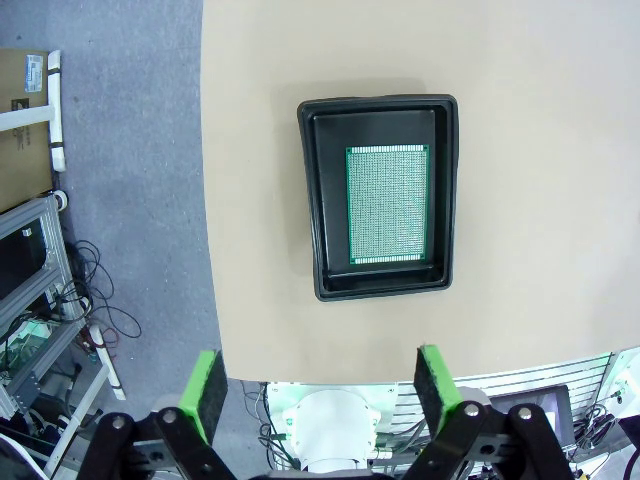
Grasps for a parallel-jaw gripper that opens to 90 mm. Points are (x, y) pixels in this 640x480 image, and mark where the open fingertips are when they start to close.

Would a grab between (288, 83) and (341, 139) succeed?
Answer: Yes

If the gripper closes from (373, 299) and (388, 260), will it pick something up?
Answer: Yes

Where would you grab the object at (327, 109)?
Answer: [[296, 179], [331, 168]]

